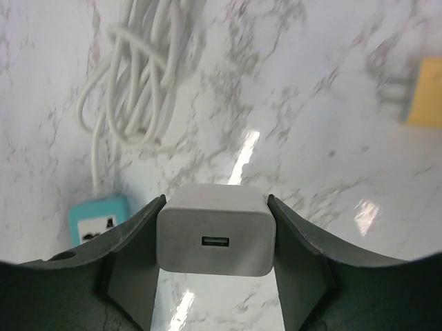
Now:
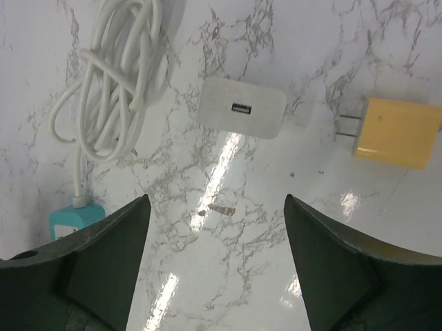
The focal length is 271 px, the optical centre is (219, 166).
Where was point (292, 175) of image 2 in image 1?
[332, 154]
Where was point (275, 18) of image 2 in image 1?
out of view
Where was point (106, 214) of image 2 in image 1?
[129, 210]
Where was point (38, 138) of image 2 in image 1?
[58, 135]
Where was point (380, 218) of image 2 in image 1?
[437, 196]
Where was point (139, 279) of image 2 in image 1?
[164, 280]
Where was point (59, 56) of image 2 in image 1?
[80, 50]
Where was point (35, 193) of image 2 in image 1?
[55, 192]
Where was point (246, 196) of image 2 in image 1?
[280, 180]
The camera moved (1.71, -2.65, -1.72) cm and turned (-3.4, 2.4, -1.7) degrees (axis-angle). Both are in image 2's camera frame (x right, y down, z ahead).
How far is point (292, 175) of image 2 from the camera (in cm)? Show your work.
Same point in image 1: (332, 154)
Lens distortion: small
Corrected for the turn = (332, 154) rotated by (3.4, -2.4, 1.7) degrees = (320, 141)
Shift in y = 141 − 175 = -34 px
Pixels from centre = 141 − 166 = -25 px
Depth = (focal length × move down − pixels from centre × move ahead) ÷ shift = (271 × (-2.65) − (-25) × (-1.72)) ÷ (-34) = (-718.15 − 43) ÷ (-34) = -761.15 ÷ (-34) = 22.4 cm
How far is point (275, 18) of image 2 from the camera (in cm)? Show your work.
Same point in image 1: out of view, so can't triangulate
Depth by eye ≈ 21.1 cm
